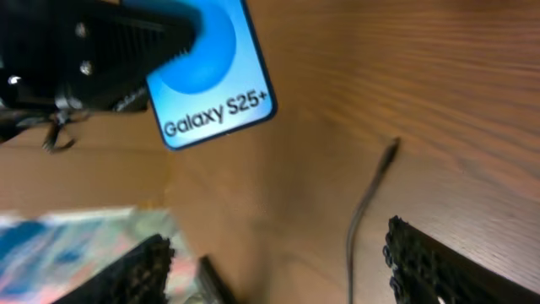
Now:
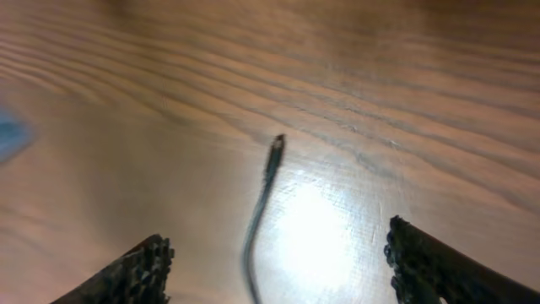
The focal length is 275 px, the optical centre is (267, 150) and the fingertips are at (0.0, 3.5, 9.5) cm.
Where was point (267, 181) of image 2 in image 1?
[379, 172]
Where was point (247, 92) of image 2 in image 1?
[380, 106]
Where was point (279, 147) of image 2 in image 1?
[394, 147]
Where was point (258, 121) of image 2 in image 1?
[383, 126]
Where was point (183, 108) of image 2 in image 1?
[336, 116]
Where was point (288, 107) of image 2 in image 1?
[408, 118]
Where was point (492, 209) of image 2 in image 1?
out of view
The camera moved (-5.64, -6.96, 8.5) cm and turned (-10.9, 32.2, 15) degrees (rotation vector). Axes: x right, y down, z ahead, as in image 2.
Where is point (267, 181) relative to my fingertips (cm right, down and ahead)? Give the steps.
In image 1: (379, 172)
Lens distortion: small
With the camera's turn undone = (379, 172) rotated by (10.9, -32.2, -15) degrees = (215, 111)
Shift in y = 111 - 181 = -70 px
Pixels from centre = 111 - 150 = -39 px
Depth = (focal length * move down - pixels from centre * move ahead) / shift = (275 * (-6.96) - (-39) * 8.5) / (-70) = (-1914 - (-331.5)) / (-70) = -1582.5 / (-70) = 22.6 cm
Right of the camera = (x - centre x) * depth / focal length = (267 - 267) * 22.6 / 275 = 0.0 cm
Down from the camera = (y - centre y) * depth / focal length = (181 - 150) * 22.6 / 275 = 2.5 cm
Offset = (right, down, depth) - fingertips = (0.0, 2.5, 22.6) - (0.0, 3.5, 9.5) = (0.0, -1.0, 13.1) cm
Is that point where the fingertips would close? no
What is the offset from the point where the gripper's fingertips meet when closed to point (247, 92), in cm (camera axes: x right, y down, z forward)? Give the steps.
In image 1: (380, 106)
Lens distortion: small
With the camera's turn undone = (380, 106) rotated by (10.9, -32.2, -15) degrees = (200, 45)
Shift in x = 200 - 247 = -47 px
Pixels from centre = 200 - 267 = -67 px
Depth = (focal length * move right - pixels from centre * move ahead) / shift = (275 * (-5.64) - (-67) * 8.5) / (-47) = (-1551 - (-569.5)) / (-47) = -981.5 / (-47) = 20.9 cm
Right of the camera = (x - centre x) * depth / focal length = (247 - 267) * 20.9 / 275 = -1.5 cm
Down from the camera = (y - centre y) * depth / focal length = (92 - 150) * 20.9 / 275 = -4.4 cm
Offset = (right, down, depth) - fingertips = (-1.5, -4.4, 20.9) - (0.0, 3.5, 9.5) = (-1.5, -7.9, 11.4) cm
Is that point where the fingertips would close? no
